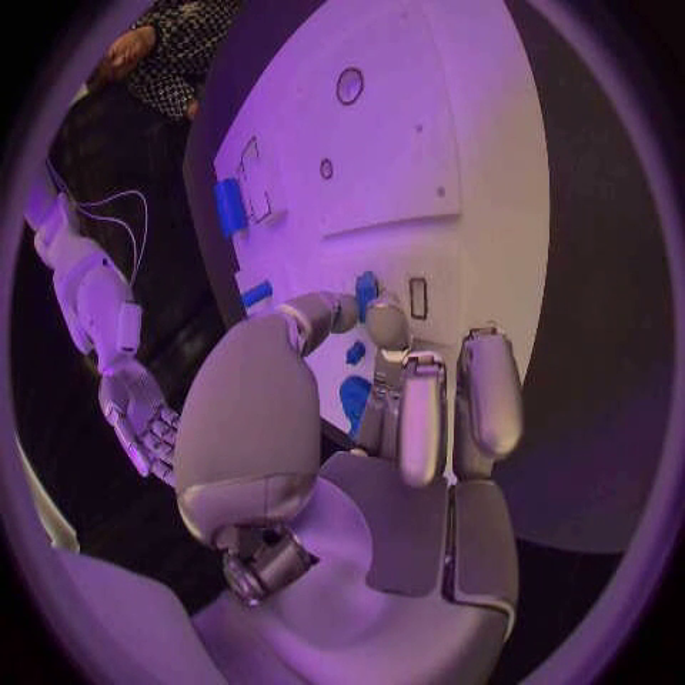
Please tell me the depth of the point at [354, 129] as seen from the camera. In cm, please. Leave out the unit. 9.7
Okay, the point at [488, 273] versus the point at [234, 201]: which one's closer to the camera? point at [488, 273]
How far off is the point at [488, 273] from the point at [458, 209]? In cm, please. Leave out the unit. 3.5
